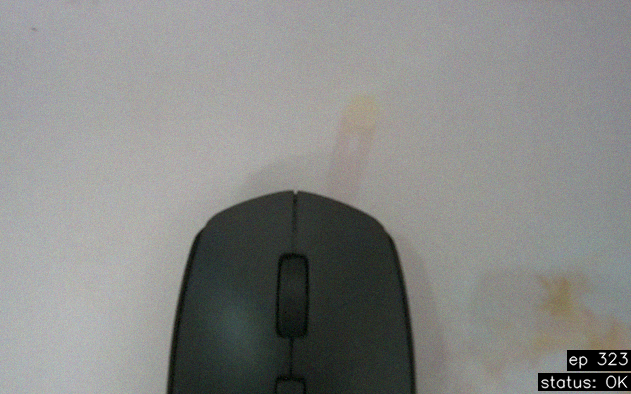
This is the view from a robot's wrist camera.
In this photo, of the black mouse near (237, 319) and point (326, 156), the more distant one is point (326, 156).
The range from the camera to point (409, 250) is 108 mm.
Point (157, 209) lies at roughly 104 mm from the camera.
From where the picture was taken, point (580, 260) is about 112 mm away.
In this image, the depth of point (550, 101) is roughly 115 mm.
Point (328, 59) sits 112 mm from the camera.
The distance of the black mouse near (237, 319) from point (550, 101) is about 113 mm.
